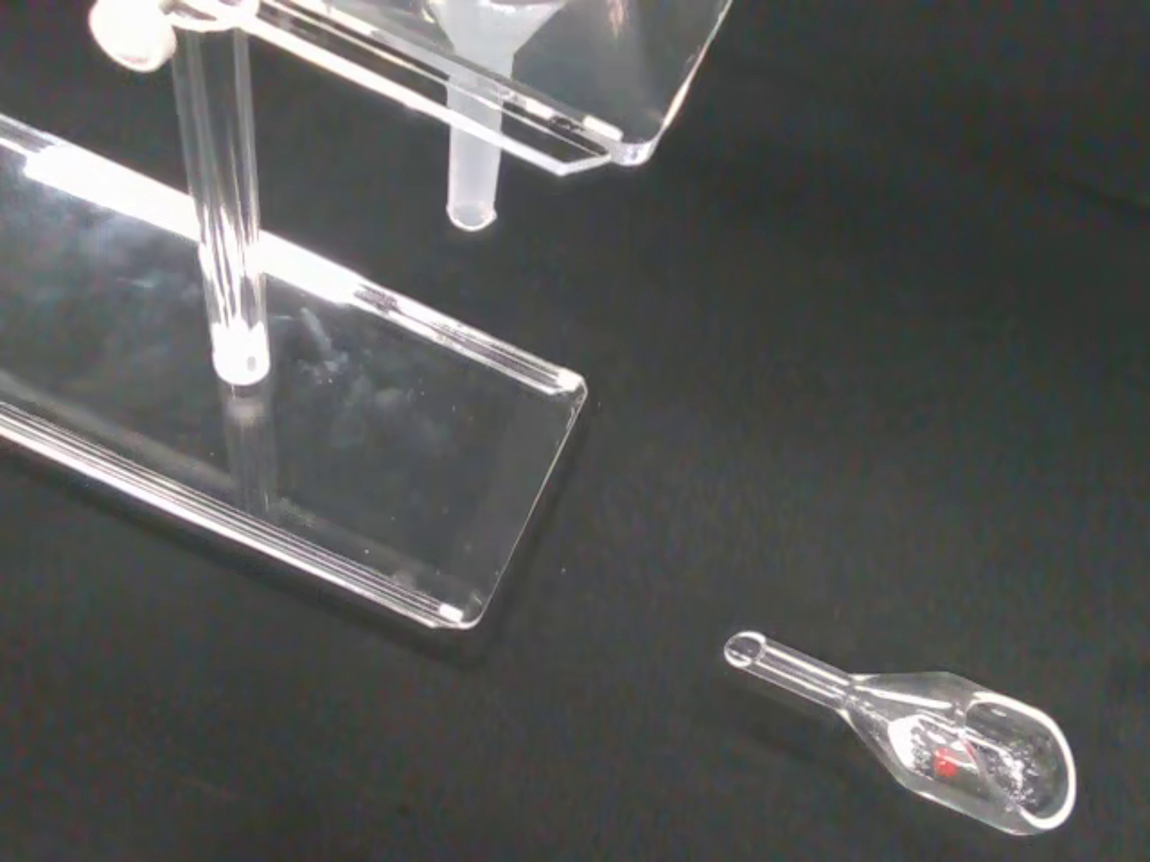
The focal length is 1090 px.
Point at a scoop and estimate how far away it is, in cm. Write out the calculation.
Location: (928, 735)
Opposite edges: (725, 648), (1075, 793)
Apparent size = sqrt((1075 - 725)^2 + (793 - 648)^2) = 379 px
True size ≈ 10.7 cm
Distance from the camera = focal length * true size / apparent size = 1090 * 10.7 / 379 = 30.8 cm
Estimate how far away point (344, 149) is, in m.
0.392
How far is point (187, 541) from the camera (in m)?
0.312
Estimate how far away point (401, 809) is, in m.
0.289
